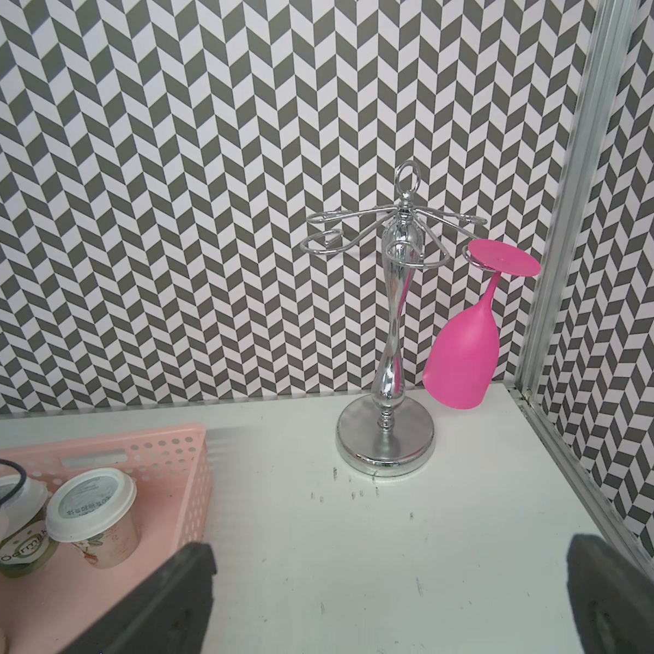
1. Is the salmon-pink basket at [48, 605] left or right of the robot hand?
left
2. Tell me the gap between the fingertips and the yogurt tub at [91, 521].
approx. 0.378 m
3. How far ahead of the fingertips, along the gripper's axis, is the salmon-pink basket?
approx. 0.143 m
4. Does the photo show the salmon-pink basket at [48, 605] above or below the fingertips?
below
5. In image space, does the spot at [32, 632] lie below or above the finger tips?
below
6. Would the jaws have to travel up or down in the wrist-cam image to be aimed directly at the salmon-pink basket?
down
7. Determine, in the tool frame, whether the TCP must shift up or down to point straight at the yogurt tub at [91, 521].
down
